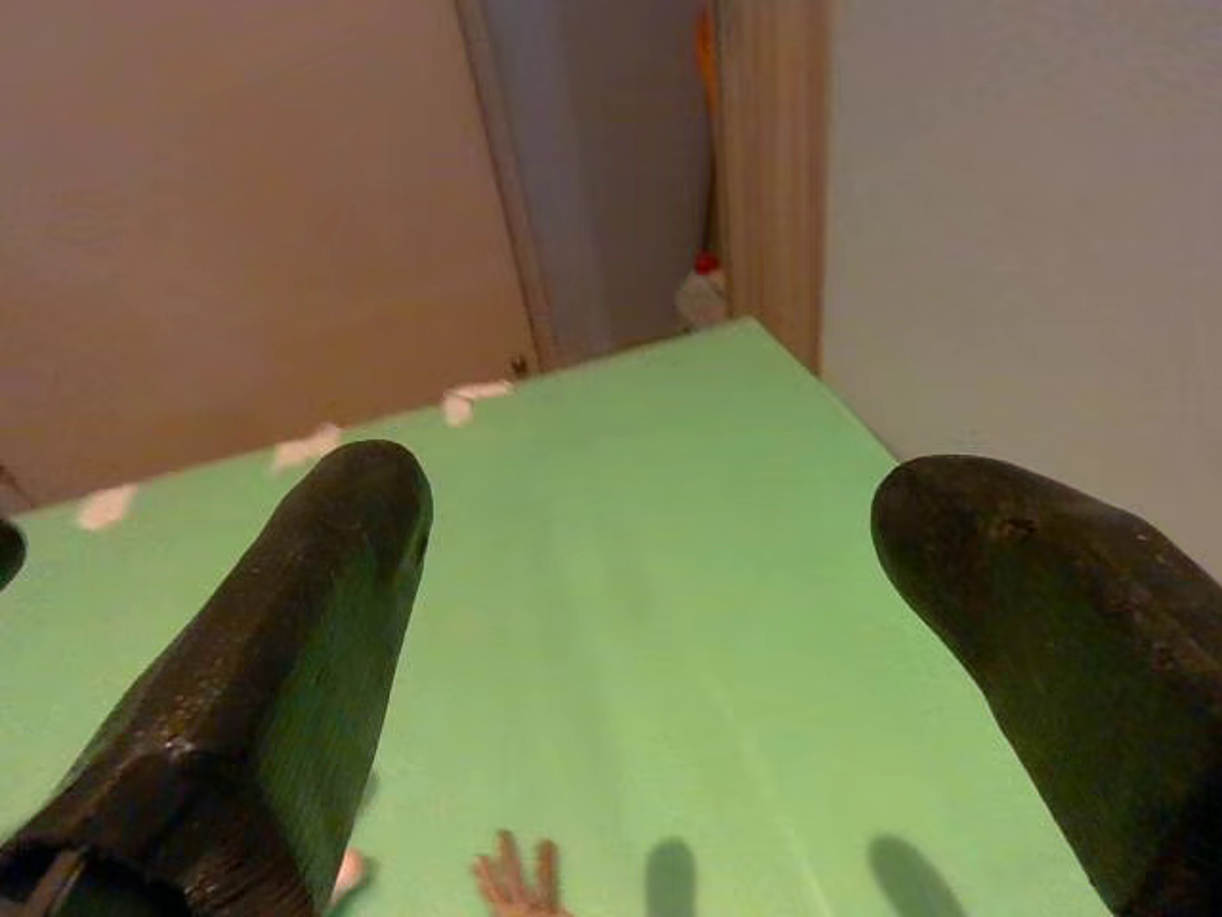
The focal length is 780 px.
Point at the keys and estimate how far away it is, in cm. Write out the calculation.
Position in the image: (508, 875)
Edge pixels: (474, 874), (558, 874)
Apparent size = 558 - 474 = 84 px
True size: about 3.3 cm
Depth = focal length * true size / apparent size = 780 * 3.3 / 84 = 30.6 cm
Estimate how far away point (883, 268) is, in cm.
44.7
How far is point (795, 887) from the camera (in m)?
0.288
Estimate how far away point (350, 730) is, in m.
0.074
